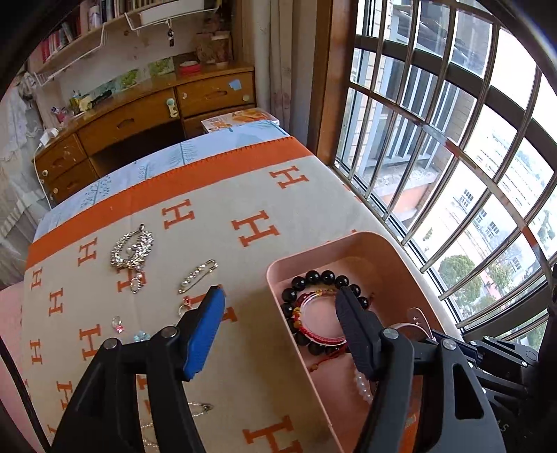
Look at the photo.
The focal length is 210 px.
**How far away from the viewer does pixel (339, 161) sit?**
~87 centimetres

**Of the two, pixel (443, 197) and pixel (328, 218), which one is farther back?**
pixel (443, 197)

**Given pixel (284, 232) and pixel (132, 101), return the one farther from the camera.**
pixel (132, 101)

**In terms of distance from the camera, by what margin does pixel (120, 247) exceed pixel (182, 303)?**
~4 centimetres

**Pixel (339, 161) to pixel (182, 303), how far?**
~86 centimetres

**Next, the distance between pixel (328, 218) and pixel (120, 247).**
~29 centimetres

